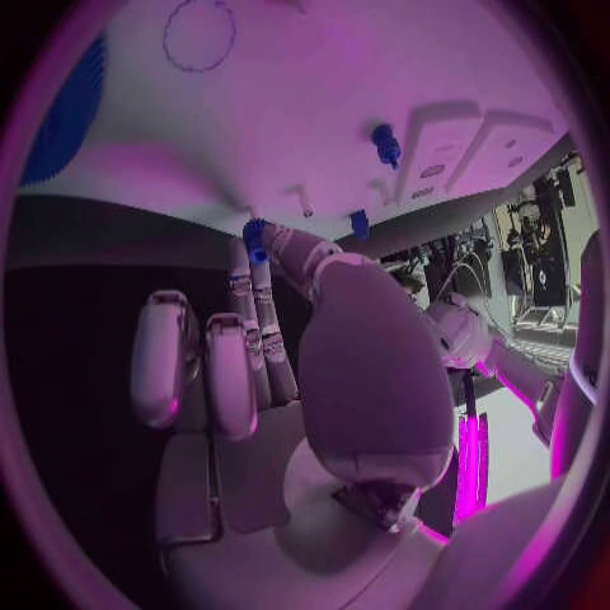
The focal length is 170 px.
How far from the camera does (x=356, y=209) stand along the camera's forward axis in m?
0.183

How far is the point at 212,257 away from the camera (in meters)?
0.203

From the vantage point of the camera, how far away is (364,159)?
0.106 m

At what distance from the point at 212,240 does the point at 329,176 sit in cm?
12.8

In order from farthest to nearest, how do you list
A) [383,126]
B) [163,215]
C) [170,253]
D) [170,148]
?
[170,253] > [163,215] > [383,126] > [170,148]

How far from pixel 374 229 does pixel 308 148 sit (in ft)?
0.691

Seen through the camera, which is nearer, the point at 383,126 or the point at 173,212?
the point at 383,126

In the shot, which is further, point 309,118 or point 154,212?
point 154,212

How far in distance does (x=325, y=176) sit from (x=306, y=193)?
2.3 cm

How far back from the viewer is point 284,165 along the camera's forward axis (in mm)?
99

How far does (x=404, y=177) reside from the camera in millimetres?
122

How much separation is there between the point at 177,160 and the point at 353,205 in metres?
0.167

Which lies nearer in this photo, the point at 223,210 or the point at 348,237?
the point at 223,210

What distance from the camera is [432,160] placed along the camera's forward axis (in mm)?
96

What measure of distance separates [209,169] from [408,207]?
236 mm

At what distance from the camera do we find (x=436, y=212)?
0.736 ft

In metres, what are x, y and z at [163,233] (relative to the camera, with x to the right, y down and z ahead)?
(-0.119, -0.050, 0.117)

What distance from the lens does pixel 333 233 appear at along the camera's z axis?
0.791 feet

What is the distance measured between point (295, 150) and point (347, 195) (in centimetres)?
7.9

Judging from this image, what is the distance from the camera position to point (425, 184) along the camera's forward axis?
131mm

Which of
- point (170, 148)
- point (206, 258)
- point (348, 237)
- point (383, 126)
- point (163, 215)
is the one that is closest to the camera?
point (170, 148)

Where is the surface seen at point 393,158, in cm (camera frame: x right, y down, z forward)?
(5.8, -7.3, 8.3)

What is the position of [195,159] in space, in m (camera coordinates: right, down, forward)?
(-0.057, -0.063, 0.070)
